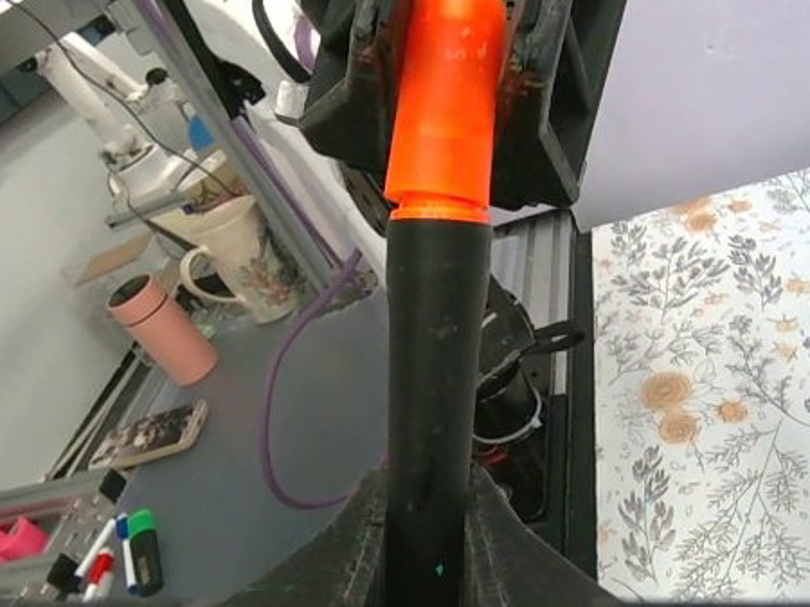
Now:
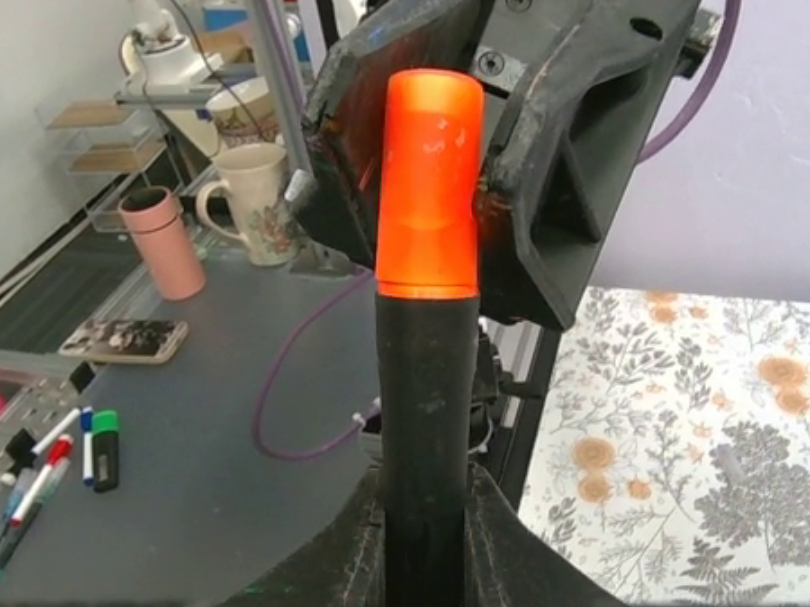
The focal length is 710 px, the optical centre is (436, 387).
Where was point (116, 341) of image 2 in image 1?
[140, 440]
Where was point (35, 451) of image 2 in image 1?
[78, 574]
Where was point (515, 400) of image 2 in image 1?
[561, 356]
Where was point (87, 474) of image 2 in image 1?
[130, 582]
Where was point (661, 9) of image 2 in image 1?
out of view
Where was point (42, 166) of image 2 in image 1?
[82, 322]
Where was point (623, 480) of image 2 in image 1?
[709, 407]
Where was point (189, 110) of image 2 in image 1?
[176, 209]
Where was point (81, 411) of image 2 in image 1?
[116, 519]
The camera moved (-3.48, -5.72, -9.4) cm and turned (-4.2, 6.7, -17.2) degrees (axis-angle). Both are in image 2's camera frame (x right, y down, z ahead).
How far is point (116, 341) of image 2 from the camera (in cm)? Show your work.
In image 1: (140, 440)
Lens distortion: small
Without the rotation = (140, 440) rotated by (4.2, -6.7, 17.2) degrees = (43, 282)
Shift in x = 43 − 116 = -73 px
Pixels from centre = 43 − 436 = -393 px
Depth = (focal length × move right − pixels from centre × move ahead) ÷ shift = (710 × (-3.48) − (-393) × (-9.4)) ÷ (-73) = (-2470.8 − 3694.2) ÷ (-73) = -6165 ÷ (-73) = 84.5 cm
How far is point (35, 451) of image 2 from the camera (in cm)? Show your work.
In image 1: (78, 574)
Lens distortion: small
Without the rotation = (78, 574) rotated by (4.2, -6.7, 17.2) degrees = (-62, 398)
Shift in x = -62 − 35 = -97 px
Pixels from centre = -62 − 436 = -498 px
Depth = (focal length × move right − pixels from centre × move ahead) ÷ shift = (710 × (-3.48) − (-498) × (-9.4)) ÷ (-97) = (-2470.8 − 4681.2) ÷ (-97) = -7152 ÷ (-97) = 73.7 cm
